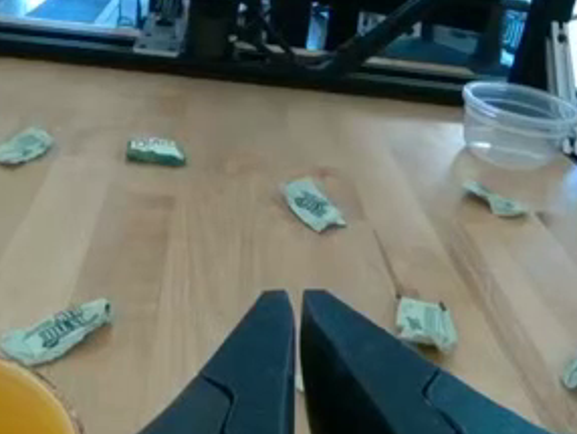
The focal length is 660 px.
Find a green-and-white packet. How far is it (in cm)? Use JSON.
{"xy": [422, 319], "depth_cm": 36.6}
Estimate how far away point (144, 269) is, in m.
0.38
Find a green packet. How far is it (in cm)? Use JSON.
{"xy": [150, 150], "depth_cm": 52.0}
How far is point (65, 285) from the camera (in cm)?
36.2
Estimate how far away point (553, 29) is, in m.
0.68
